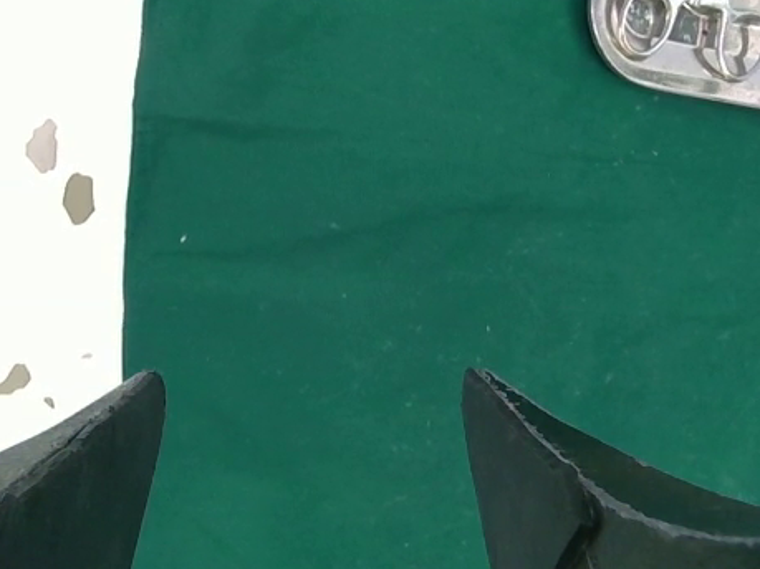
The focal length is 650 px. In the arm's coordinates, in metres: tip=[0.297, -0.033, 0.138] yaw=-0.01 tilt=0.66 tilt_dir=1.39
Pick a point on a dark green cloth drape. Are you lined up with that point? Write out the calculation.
Dark green cloth drape: pixel (399, 184)
Where the gripper would land, going straight down: (287, 273)
Offset right in the image ≈ 0.048 m
Offset up in the image ≈ 0.036 m
Image right, in the arm's axes = (cos(yaw), sin(yaw)) = (cos(-0.01), sin(-0.01)) = (1.000, -0.010)
Image up, in the arm's axes = (-sin(yaw), cos(yaw)) = (0.010, 1.000)
Move = offset right × image right + offset up × image up = 0.048 × (1.000, -0.010) + 0.036 × (0.010, 1.000) = (0.048, 0.036) m
Target = tip + move = (0.297, -0.033) + (0.048, 0.036) = (0.345, 0.003) m
Length of the move = √(0.048² + 0.036²) = 0.060 m
Lined up (within 0.02 m)? 0.060 ≥ 0.02, so no
